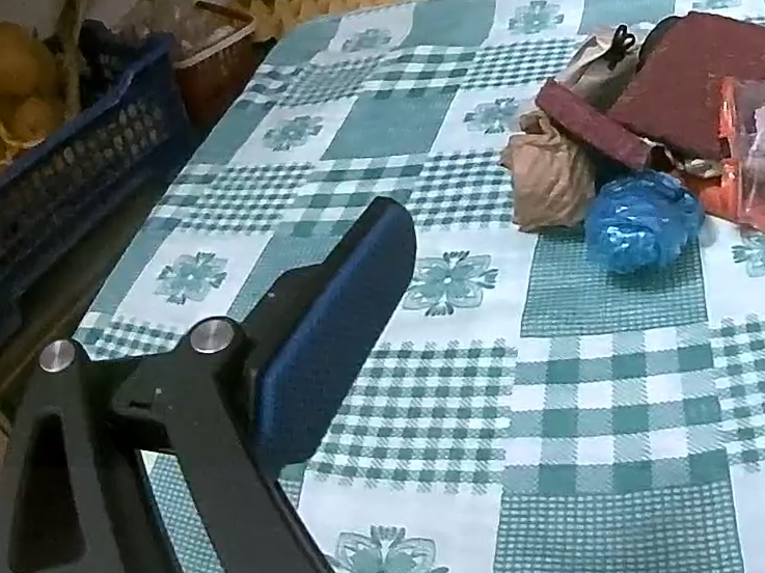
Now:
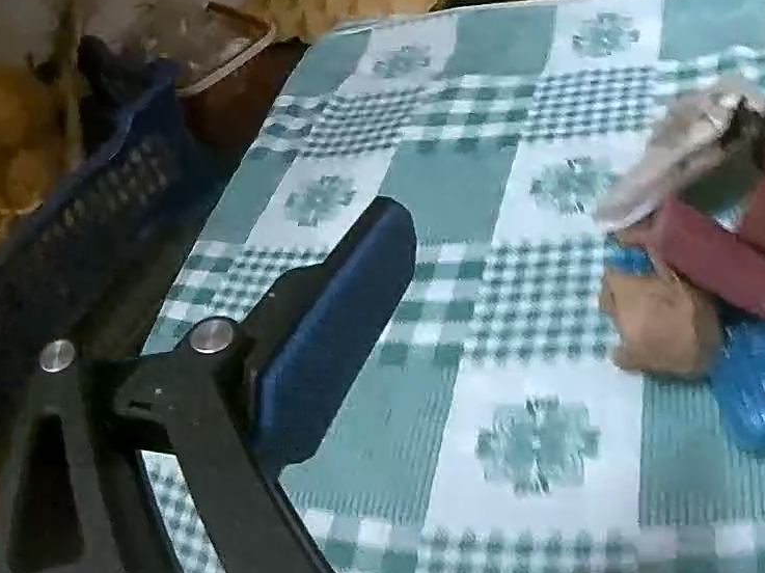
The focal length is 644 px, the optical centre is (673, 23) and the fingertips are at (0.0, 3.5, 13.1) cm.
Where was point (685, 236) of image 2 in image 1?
[564, 104]
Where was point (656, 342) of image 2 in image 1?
[540, 186]
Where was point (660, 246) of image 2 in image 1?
[544, 107]
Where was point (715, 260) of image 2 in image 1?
[586, 119]
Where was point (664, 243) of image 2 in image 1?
[547, 105]
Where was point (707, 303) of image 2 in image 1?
[581, 158]
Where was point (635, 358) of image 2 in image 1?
[526, 207]
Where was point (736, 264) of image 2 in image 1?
[602, 124]
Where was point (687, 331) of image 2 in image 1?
[564, 174]
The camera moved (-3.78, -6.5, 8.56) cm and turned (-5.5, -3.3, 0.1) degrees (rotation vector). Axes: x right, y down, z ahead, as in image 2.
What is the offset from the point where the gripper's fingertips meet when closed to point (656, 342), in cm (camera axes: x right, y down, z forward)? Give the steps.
In image 1: (540, 186)
Lens distortion: too large to triangulate
Depth by eye ≈ 20.2 cm
Right of the camera ≈ -0.6 cm
Down from the camera ≈ 11.0 cm
From the fingertips = (right, down, depth) - fingertips = (-0.6, 11.0, 20.2) - (0.0, 3.5, 13.1) = (-0.6, 7.5, 7.1) cm
Is that point where the fingertips would close? no
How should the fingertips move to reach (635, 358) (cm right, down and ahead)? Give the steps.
In image 1: (526, 207)
Lens distortion: too large to triangulate
Depth by eye ≈ 20.7 cm
Right of the camera ≈ -1.4 cm
Down from the camera ≈ 12.0 cm
From the fingertips = (right, down, depth) - fingertips = (-1.4, 12.0, 20.7) - (0.0, 3.5, 13.1) = (-1.4, 8.5, 7.6) cm
Is that point where the fingertips would close? no
